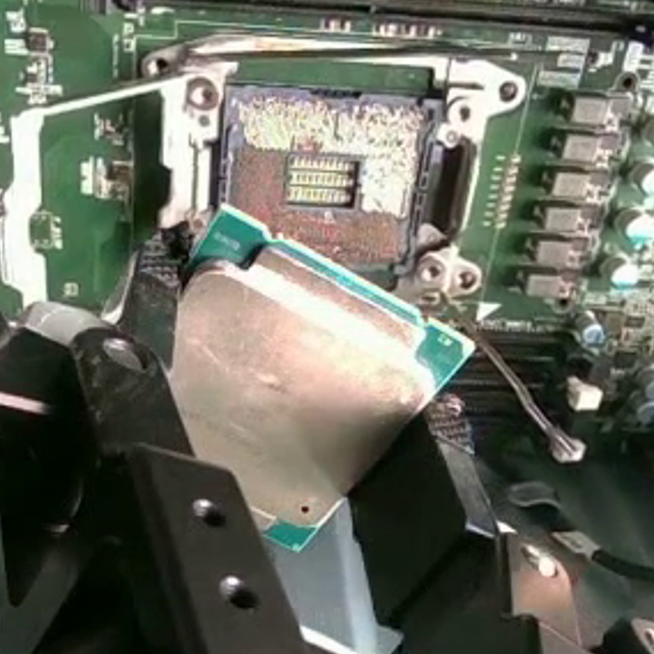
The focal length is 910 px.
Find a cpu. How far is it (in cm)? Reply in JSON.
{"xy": [307, 381], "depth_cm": 14.2}
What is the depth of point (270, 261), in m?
0.139
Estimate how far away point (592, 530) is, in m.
0.282
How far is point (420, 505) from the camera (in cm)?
13.4
